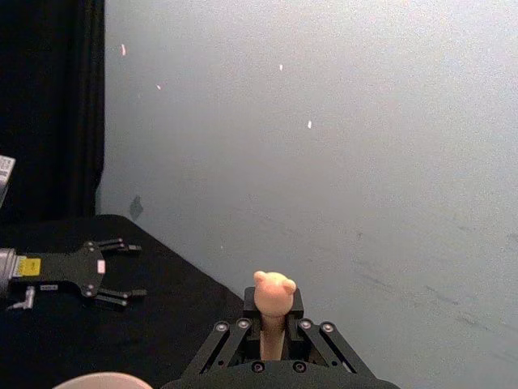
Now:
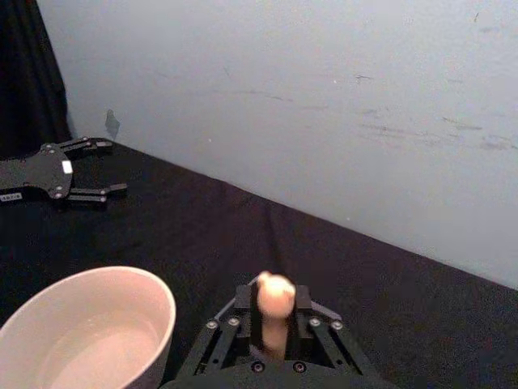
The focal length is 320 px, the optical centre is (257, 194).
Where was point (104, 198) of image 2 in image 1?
[124, 302]
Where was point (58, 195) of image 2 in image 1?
[88, 294]
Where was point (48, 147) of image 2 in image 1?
[90, 244]
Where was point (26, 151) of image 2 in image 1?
[51, 214]
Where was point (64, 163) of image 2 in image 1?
[99, 262]
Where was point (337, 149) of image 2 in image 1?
[333, 287]
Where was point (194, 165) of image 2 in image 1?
[202, 265]
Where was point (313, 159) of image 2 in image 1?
[311, 290]
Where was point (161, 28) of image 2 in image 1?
[201, 148]
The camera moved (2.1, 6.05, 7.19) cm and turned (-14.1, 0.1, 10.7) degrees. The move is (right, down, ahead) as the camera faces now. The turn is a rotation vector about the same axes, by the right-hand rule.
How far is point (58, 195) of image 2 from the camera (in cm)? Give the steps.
In image 1: (88, 294)
Lens distortion: small
Without the rotation = (88, 294) rotated by (14.1, -0.1, -10.7) degrees = (110, 240)
Shift in x = 110 - 58 = 52 px
Pixels from centre = 110 - 257 = -147 px
Depth = (focal length * move right - pixels from centre * move ahead) / shift = (320 * 2.1 - (-147) * 7.19) / 52 = (672 - (-1056.93)) / 52 = 1728.93 / 52 = 33.2 cm
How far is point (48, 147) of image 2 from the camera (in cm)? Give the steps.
In image 1: (90, 244)
Lens distortion: small
Without the rotation = (90, 244) rotated by (14.1, -0.1, -10.7) degrees = (97, 195)
Shift in x = 97 - 48 = 49 px
Pixels from centre = 97 - 257 = -160 px
Depth = (focal length * move right - pixels from centre * move ahead) / shift = (320 * 2.1 - (-160) * 7.19) / 49 = (672 - (-1150.4)) / 49 = 1822.4 / 49 = 37.2 cm
